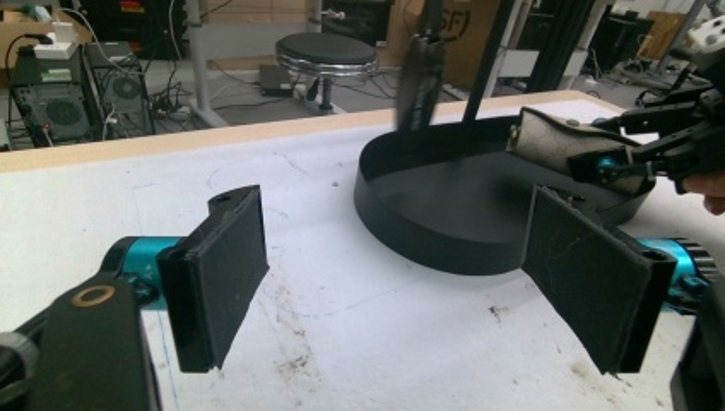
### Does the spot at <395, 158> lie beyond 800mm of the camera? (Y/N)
N

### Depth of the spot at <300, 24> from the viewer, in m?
The camera is 1.772m from the spot at <300, 24>.

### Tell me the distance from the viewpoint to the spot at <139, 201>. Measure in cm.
Estimated at 26.2cm.

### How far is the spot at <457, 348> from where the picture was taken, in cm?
It's about 19.9cm away.

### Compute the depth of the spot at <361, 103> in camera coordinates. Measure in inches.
It's roughly 84.9in from the lens.

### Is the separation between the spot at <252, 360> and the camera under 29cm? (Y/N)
Y

